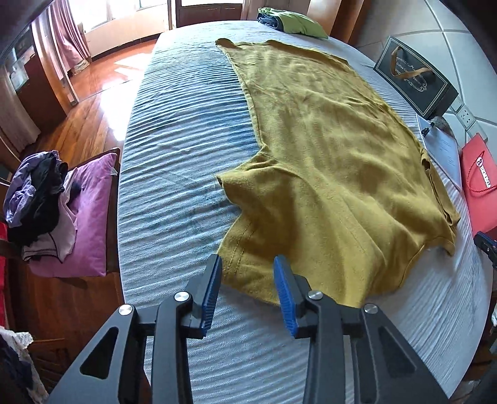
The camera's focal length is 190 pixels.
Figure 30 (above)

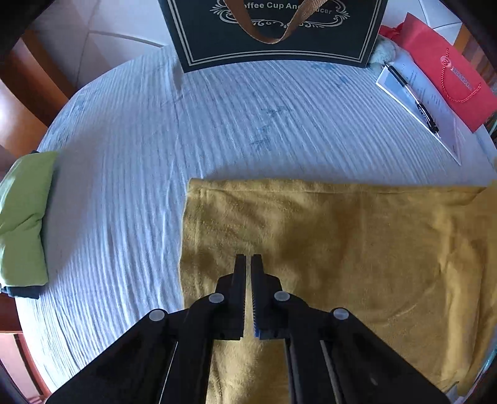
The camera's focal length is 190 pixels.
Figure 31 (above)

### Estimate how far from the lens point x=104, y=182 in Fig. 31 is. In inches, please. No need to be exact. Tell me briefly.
About 6 in from the camera.

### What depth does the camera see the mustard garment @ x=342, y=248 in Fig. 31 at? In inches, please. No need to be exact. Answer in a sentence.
The mustard garment @ x=342, y=248 in Fig. 31 sits about 4 in away.

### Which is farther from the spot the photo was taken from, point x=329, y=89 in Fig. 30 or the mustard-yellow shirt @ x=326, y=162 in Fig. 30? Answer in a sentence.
The more distant is point x=329, y=89 in Fig. 30.

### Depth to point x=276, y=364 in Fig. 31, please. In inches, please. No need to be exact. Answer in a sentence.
It's 3 in away.

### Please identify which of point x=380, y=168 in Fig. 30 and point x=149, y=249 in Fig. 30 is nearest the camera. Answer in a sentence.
It's point x=149, y=249 in Fig. 30.

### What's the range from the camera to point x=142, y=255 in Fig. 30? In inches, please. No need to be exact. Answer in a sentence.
I'd estimate 5 in.

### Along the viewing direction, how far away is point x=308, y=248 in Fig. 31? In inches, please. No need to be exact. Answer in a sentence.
It's 4 in away.

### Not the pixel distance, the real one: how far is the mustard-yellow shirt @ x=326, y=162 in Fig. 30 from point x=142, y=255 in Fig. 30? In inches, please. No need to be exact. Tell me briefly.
About 8 in, straight-line.

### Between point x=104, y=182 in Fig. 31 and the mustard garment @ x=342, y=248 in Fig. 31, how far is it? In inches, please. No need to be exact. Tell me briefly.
8 in or so.

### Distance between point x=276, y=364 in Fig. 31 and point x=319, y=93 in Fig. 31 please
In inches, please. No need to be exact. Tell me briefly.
roughly 9 in

